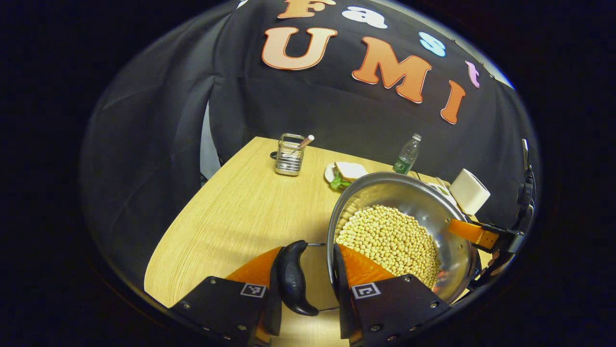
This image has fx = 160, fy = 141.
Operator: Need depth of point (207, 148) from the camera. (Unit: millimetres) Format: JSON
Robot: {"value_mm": 691}
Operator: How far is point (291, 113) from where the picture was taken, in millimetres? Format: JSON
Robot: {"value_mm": 659}
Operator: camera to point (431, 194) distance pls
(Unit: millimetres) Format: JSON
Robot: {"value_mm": 223}
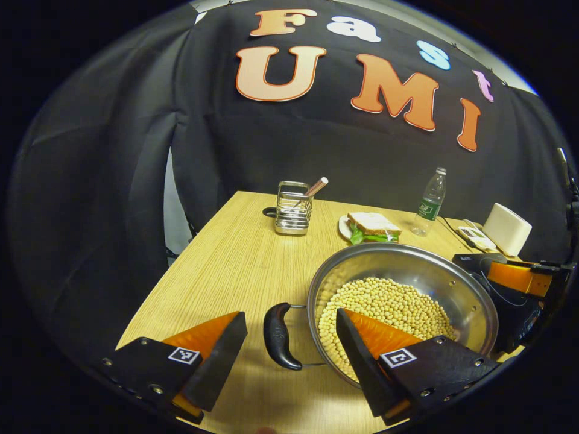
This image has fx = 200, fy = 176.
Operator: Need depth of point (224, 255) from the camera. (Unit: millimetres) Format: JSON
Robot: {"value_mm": 301}
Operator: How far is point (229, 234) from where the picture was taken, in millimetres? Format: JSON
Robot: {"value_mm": 361}
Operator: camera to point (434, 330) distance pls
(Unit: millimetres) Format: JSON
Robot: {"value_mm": 166}
